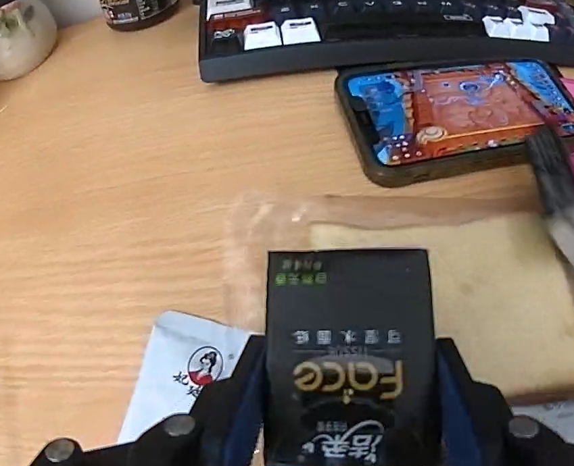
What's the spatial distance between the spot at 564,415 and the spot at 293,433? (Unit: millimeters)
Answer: 94
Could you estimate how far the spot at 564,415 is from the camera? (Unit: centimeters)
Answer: 10.8
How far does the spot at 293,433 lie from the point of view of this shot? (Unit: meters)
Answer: 0.097
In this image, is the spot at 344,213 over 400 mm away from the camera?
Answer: no
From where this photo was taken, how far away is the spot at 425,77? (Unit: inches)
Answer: 8.7
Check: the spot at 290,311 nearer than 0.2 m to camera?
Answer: yes
